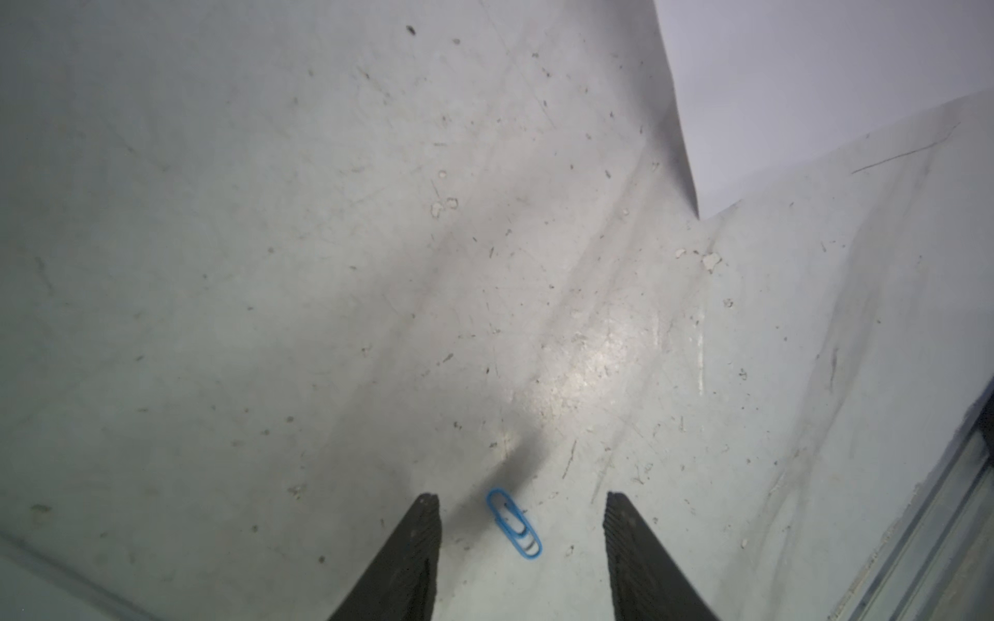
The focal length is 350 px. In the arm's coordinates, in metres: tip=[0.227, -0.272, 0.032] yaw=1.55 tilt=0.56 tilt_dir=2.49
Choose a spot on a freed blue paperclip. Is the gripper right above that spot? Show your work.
Freed blue paperclip: at (514, 523)
Where the gripper would land: (496, 479)
Error right in the picture ≈ 0.006 m
Error up in the picture ≈ -0.015 m
Picture right, in the arm's axes = (cos(yaw), sin(yaw)) = (cos(1.55), sin(1.55)) = (0.021, 1.000)
Picture up, in the arm's axes = (-sin(yaw), cos(yaw)) = (-1.000, 0.021)
Move = error right × picture right + error up × picture up = 0.006 × (0.021, 1.000) + (-0.015) × (-1.000, 0.021) = (0.015, 0.006) m
New position = tip + move = (0.227, -0.272) + (0.015, 0.006) = (0.242, -0.266) m
Distance to move = √(0.015² + 0.006²) = 0.016 m
Lined up (within 0.02 m)? 0.016 < 0.02, so yes
